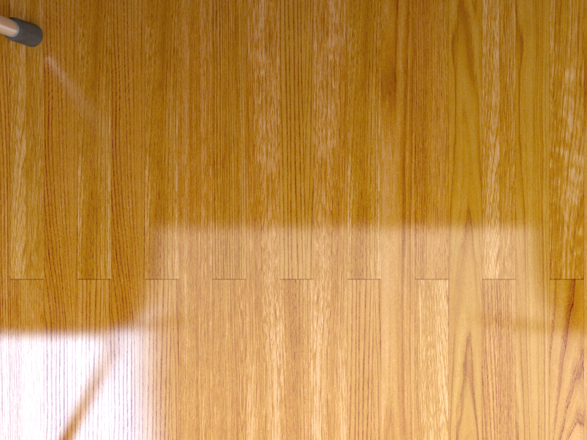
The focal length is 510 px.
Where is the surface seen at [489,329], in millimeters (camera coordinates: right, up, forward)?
(151, -85, 392)

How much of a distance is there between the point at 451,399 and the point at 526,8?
12.1 inches

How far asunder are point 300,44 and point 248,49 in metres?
0.04

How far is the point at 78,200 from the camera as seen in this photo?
39cm

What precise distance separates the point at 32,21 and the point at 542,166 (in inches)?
16.1

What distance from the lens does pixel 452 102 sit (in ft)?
1.29

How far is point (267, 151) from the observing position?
0.39 meters

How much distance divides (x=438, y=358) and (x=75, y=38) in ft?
1.23

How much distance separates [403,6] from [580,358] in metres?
0.30

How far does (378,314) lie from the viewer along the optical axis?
39 centimetres

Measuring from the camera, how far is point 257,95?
393 mm

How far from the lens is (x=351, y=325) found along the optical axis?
39cm

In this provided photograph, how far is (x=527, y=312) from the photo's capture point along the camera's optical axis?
0.39m

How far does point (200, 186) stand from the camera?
393 millimetres

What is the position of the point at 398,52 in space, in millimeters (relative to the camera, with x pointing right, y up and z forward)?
(81, 129, 393)

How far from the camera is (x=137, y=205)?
393mm

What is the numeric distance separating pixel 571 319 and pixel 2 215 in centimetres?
45

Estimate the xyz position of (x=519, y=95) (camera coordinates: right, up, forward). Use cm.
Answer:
(17, 10, 39)
